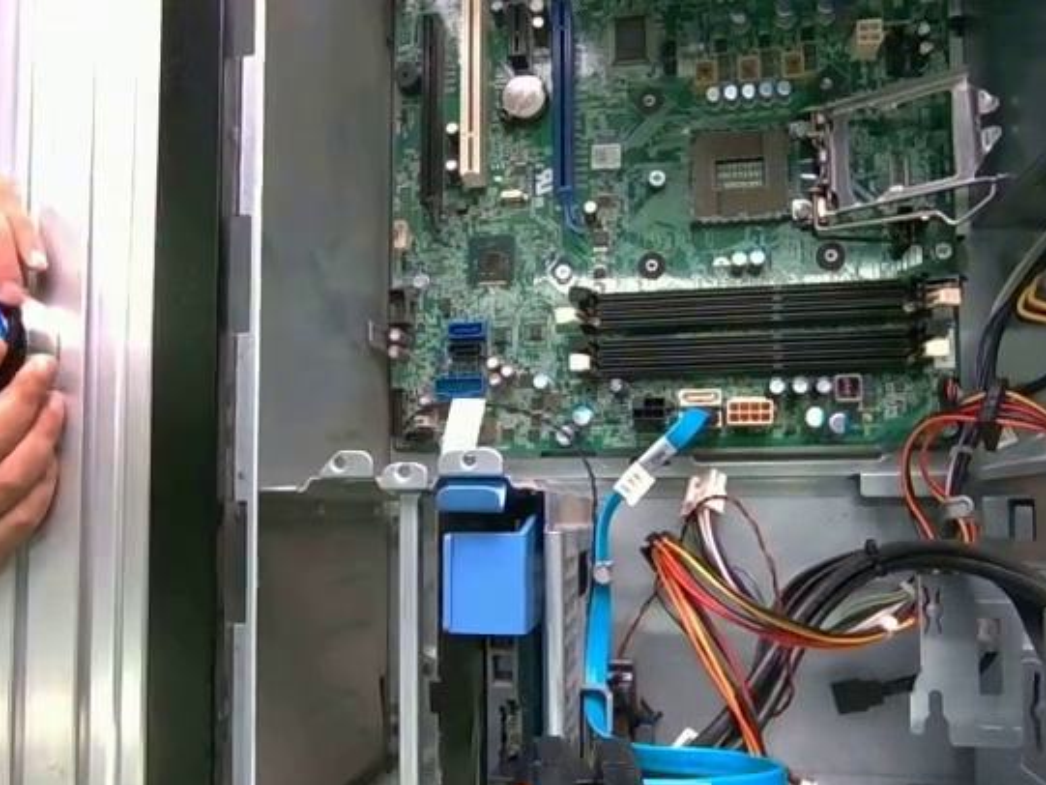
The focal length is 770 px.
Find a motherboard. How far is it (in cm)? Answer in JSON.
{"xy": [671, 203], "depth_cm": 33.3}
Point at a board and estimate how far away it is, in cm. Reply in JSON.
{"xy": [509, 246], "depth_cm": 34.3}
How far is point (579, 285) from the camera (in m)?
0.338
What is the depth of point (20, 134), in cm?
41.1
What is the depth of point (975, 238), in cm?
31.7
